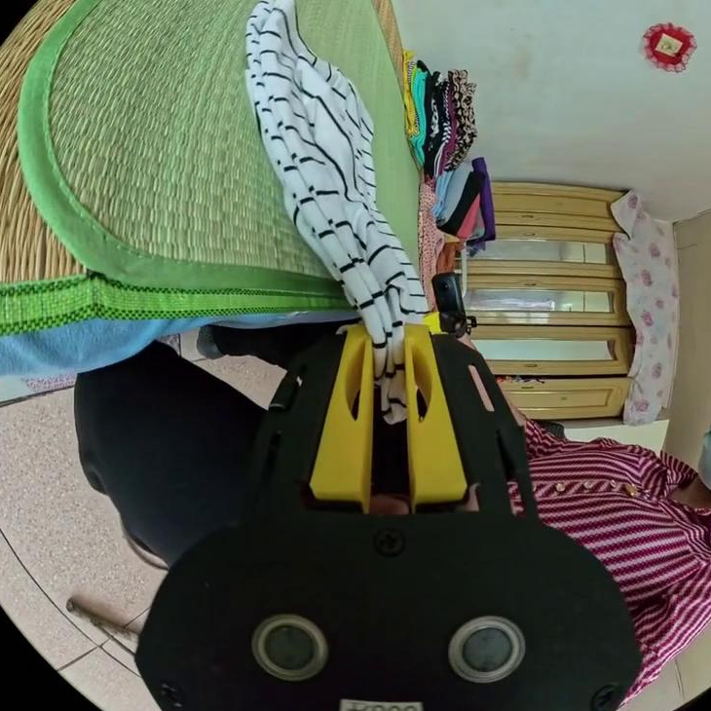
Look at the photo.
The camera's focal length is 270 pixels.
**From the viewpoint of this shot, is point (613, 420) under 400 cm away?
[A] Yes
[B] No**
[A] Yes

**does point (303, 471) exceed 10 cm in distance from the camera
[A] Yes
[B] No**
[B] No

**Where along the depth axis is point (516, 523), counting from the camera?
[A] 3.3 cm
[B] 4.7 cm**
[B] 4.7 cm

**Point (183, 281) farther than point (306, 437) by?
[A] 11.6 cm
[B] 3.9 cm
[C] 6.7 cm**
[B] 3.9 cm

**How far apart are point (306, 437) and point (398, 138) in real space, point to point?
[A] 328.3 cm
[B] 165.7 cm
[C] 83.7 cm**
[C] 83.7 cm

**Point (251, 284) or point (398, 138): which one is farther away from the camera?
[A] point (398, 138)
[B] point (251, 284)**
[A] point (398, 138)

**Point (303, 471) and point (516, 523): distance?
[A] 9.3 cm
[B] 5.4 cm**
[B] 5.4 cm

